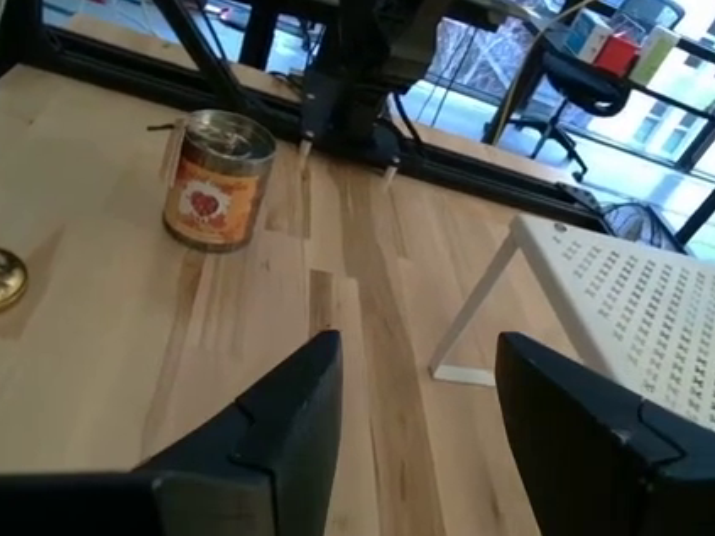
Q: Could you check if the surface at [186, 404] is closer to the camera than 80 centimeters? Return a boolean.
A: True
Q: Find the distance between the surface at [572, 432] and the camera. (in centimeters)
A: 7.4 centimeters
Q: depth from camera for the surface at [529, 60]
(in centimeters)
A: 241.2 centimeters
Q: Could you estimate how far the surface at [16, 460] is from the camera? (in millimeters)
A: 286 millimeters
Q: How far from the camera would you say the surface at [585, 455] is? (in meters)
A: 0.070 meters
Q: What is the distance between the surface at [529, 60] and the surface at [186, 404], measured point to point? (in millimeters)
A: 2471 millimeters
